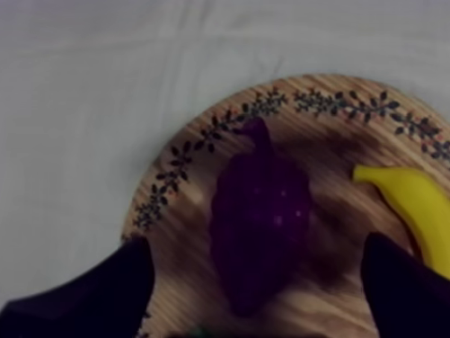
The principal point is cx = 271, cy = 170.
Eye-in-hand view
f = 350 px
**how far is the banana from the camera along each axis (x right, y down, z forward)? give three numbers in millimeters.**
(103, 33, 212)

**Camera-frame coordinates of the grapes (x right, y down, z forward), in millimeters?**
(-6, 30, 205)

